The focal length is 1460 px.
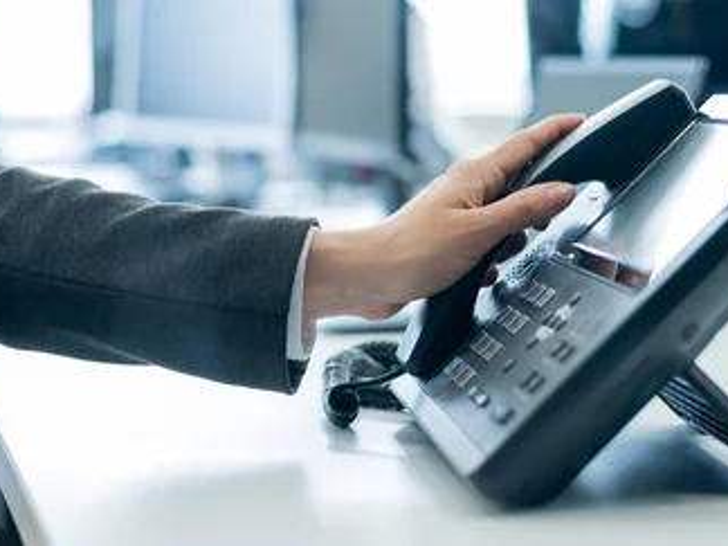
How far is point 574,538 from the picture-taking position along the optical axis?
0.59 metres

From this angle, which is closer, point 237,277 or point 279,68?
point 237,277

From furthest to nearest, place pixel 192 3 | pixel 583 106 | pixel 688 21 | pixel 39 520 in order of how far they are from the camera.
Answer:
1. pixel 192 3
2. pixel 688 21
3. pixel 583 106
4. pixel 39 520

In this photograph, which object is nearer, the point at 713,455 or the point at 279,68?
the point at 713,455

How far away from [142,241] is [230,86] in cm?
154

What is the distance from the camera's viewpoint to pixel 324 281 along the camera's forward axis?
0.75 metres

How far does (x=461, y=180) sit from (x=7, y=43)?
9.26 feet

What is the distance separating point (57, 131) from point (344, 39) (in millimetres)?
1659

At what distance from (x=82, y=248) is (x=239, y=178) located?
2.03 meters

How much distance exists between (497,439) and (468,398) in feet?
0.21

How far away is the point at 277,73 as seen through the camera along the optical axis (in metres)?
2.15

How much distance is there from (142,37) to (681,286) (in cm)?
200

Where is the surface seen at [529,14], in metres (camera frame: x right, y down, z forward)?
(0.22, -0.35, 2.02)

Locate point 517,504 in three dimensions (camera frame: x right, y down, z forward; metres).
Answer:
(0.06, 0.10, 0.62)

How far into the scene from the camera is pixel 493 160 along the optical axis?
76 centimetres

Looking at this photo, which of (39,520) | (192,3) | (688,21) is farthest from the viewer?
(192,3)

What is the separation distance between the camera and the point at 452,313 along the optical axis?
0.74m

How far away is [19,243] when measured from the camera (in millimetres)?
790

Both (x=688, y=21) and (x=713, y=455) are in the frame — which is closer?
(x=713, y=455)

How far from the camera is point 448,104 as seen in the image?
2.47 m

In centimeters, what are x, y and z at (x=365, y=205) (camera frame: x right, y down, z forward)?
(0, -11, 244)

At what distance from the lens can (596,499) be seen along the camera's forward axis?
644 millimetres

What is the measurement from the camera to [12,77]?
3414 mm
